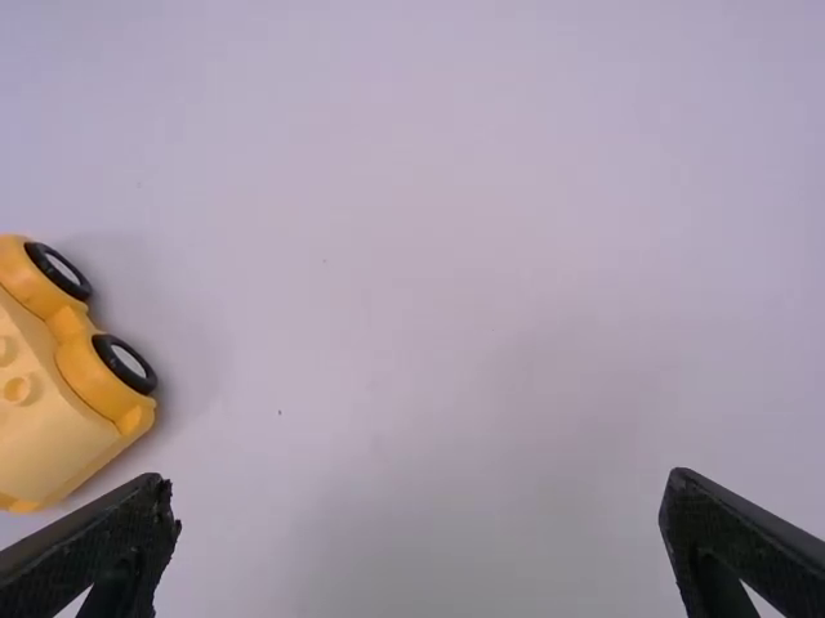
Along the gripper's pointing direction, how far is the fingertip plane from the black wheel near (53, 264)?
The along-axis distance from the fingertips to the black wheel near (53, 264) works out to 10.0 centimetres.

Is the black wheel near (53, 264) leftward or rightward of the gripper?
The side of the gripper that the black wheel near (53, 264) is on is the left.

